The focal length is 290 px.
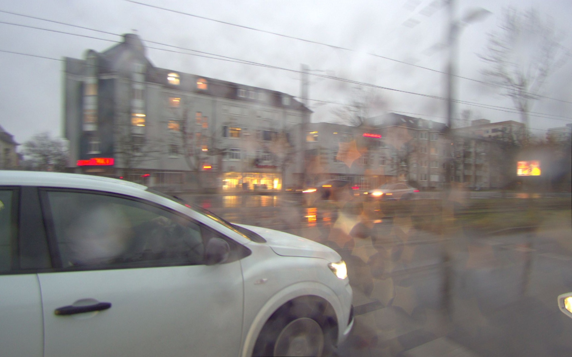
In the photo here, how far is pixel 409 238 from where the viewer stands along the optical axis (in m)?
7.86

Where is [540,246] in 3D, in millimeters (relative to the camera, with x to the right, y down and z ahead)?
(5983, 1499, 6959)

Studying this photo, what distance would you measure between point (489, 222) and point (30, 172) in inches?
2190

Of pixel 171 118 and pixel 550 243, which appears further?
pixel 171 118

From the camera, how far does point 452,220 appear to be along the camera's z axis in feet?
34.1

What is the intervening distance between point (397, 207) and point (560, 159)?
6502 centimetres

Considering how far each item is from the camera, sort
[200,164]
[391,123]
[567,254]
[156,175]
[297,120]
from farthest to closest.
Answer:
1. [391,123]
2. [297,120]
3. [200,164]
4. [156,175]
5. [567,254]

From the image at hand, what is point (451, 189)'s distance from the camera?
9.17 m

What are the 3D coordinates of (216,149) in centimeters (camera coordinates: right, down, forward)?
(-866, -356, 3516)

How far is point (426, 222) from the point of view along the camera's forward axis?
9612 millimetres

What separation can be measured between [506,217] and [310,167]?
2592cm

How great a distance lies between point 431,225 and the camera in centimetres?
931

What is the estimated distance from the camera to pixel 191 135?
41854 millimetres

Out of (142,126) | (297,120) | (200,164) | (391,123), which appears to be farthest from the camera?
(391,123)

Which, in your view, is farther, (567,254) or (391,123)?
(391,123)

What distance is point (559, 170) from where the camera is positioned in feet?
188

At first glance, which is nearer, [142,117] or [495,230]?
[495,230]

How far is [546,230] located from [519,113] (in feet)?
16.0

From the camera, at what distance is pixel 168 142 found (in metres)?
40.3

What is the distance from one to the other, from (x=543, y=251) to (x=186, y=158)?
117 feet

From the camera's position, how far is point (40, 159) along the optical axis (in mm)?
44882

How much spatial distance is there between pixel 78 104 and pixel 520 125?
42733mm

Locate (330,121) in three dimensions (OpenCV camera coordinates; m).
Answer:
(7.01, -9.33, 48.37)
